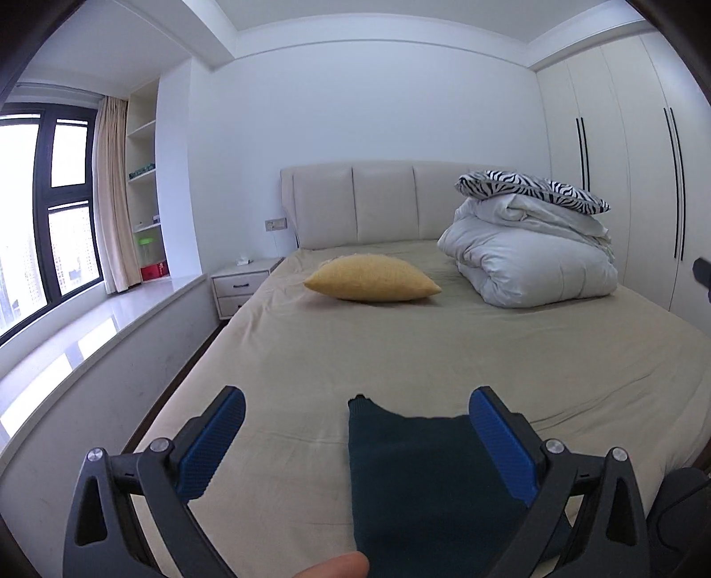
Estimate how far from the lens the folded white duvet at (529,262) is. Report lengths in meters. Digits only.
0.665

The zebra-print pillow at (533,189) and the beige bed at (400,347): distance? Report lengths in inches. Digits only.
25.5

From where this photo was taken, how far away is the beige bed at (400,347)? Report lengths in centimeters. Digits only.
59.7

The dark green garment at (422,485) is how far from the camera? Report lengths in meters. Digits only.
0.267

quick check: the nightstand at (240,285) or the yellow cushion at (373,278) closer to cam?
yellow cushion

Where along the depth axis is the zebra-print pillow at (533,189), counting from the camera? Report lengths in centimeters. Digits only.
66.6

